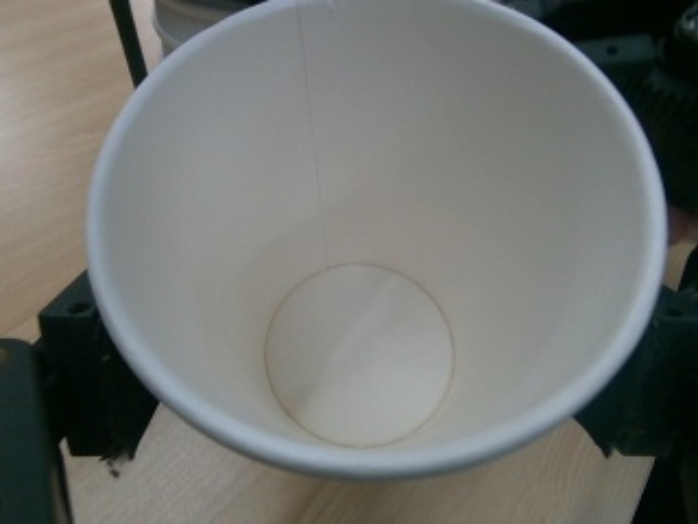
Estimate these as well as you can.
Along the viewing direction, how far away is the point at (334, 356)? roughly 13.3 cm
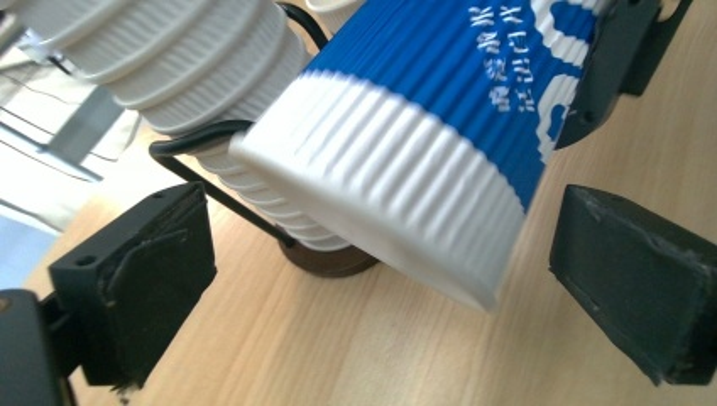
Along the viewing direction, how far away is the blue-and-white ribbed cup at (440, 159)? roughly 7.8 cm
